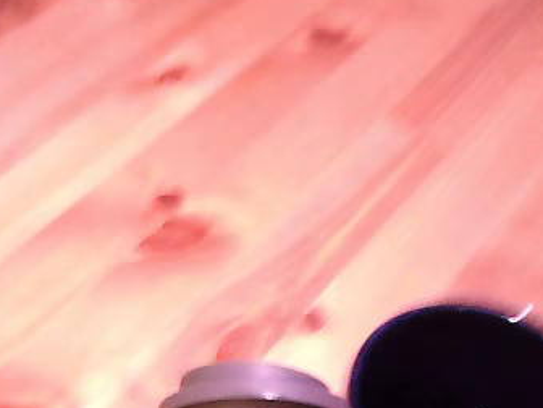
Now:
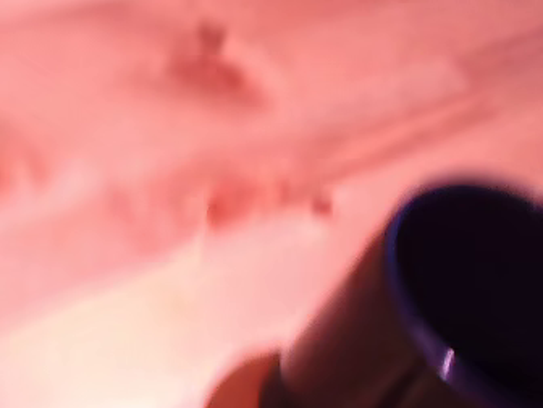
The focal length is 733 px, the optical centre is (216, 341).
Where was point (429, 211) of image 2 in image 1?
[385, 350]
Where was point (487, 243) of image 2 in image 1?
[451, 346]
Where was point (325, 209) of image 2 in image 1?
[319, 320]
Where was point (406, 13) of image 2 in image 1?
[333, 89]
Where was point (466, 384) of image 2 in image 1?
out of view
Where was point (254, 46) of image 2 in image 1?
[208, 193]
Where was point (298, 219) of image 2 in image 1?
[296, 340]
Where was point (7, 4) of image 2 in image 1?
out of view
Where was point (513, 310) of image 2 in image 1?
[500, 389]
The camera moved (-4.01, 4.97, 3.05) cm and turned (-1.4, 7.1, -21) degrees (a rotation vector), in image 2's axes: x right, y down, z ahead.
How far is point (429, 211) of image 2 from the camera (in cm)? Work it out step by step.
In image 1: (385, 350)
Lens distortion: small
With the camera's turn undone = (385, 350) rotated by (1.4, -7.1, 21) degrees = (283, 375)
Parallax in y = 375 − 211 = 164 px
Pixels from centre = 375 − 341 = 34 px
Depth = (focal length × move down − pixels from centre × move ahead) ÷ parallax = (733 × 4.97 − 34 × 3.05) ÷ 164 = (3643.01 − 103.7) ÷ 164 = 3539.31 ÷ 164 = 21.6 cm
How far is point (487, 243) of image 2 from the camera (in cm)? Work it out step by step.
In image 1: (451, 346)
Lens distortion: small
With the camera's turn undone = (451, 346) rotated by (1.4, -7.1, 21) degrees = (342, 394)
Parallax in y = 394 − 243 = 151 px
Pixels from centre = 394 − 341 = 53 px
Depth = (focal length × move down − pixels from centre × move ahead) ÷ parallax = (733 × 4.97 − 53 × 3.05) ÷ 151 = (3643.01 − 161.65) ÷ 151 = 3481.36 ÷ 151 = 23.1 cm
